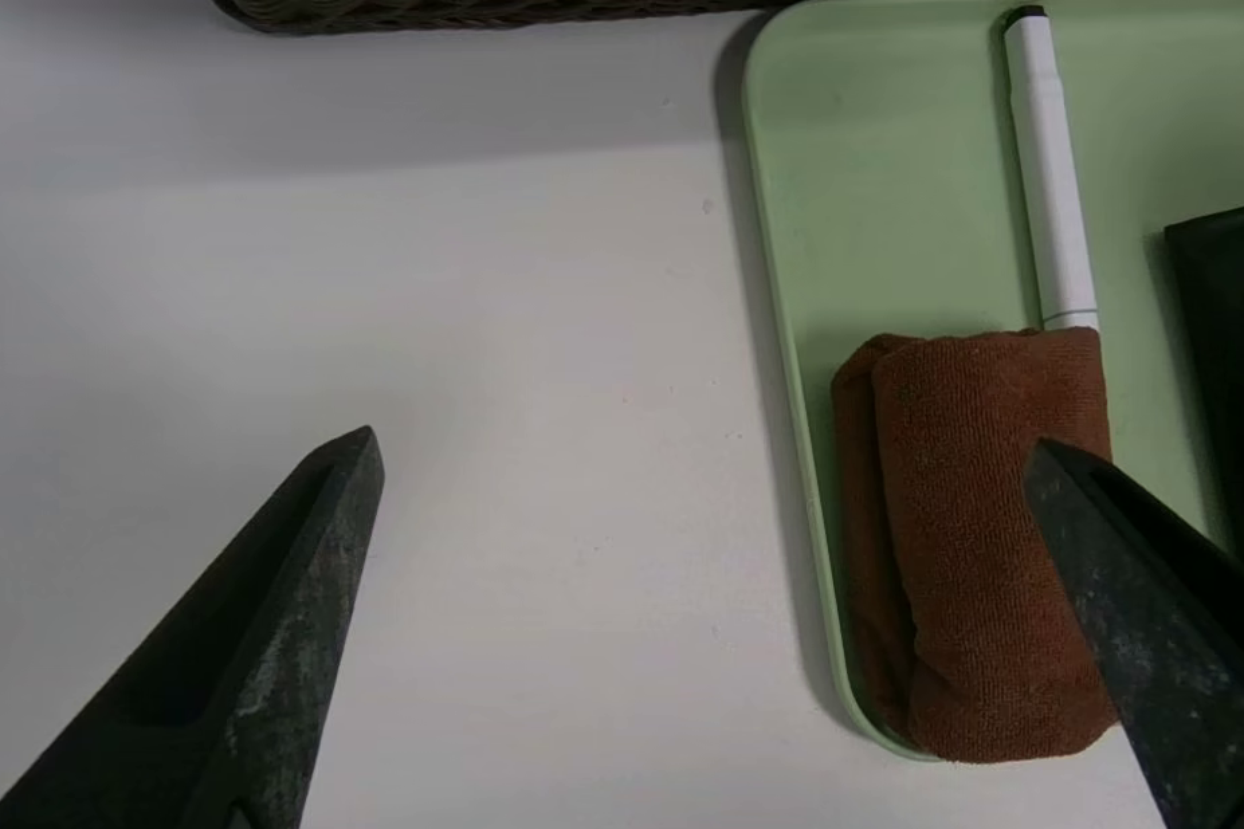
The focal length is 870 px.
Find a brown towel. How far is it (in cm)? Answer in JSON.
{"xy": [977, 661], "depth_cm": 24.7}
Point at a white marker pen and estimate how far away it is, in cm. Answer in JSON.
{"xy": [1038, 89], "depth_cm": 31.2}
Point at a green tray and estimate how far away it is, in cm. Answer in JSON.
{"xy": [1240, 95], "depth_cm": 34.1}
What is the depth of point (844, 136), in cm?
31.3
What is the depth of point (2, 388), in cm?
26.4
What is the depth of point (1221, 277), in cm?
31.0
